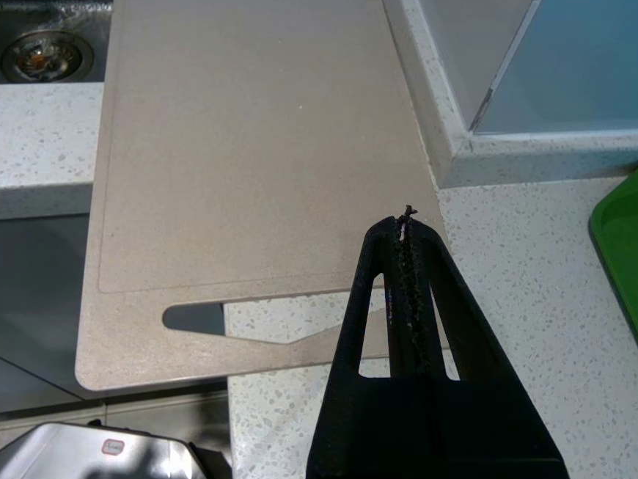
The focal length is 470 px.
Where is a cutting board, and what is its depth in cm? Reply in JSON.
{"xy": [262, 156], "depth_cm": 35.5}
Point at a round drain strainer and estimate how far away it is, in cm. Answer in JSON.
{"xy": [50, 56], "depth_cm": 63.6}
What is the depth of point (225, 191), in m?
0.336
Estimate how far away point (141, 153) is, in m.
0.339
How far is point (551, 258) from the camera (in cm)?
36.3
